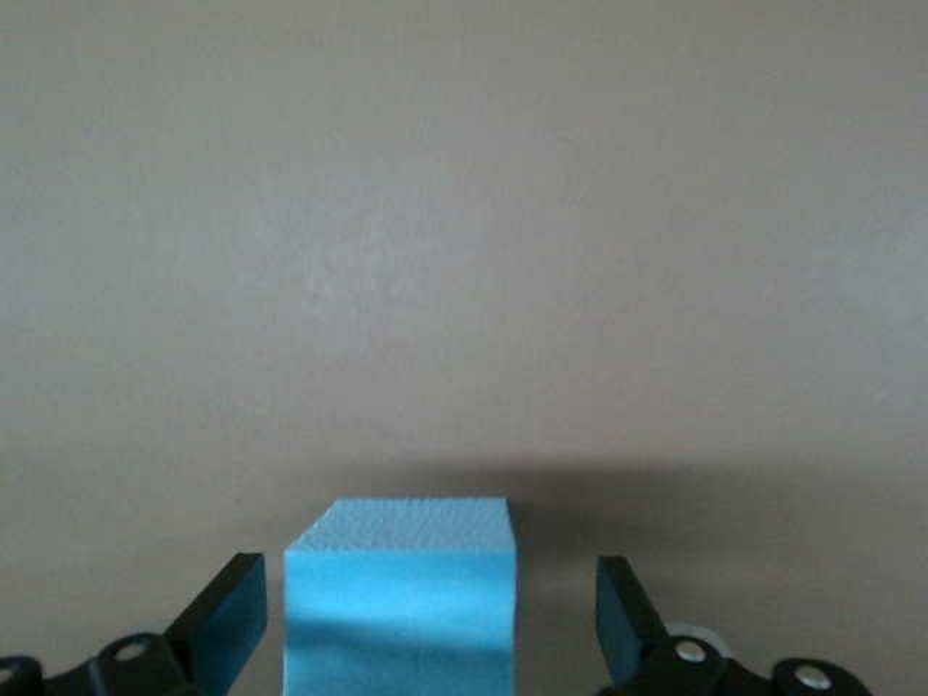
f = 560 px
[request] sideways offset the blue block @ (402, 593) vs gripper
No need to be exact. Tell me briefly.
[reply] For the blue block @ (402, 593): 5 mm to the left.
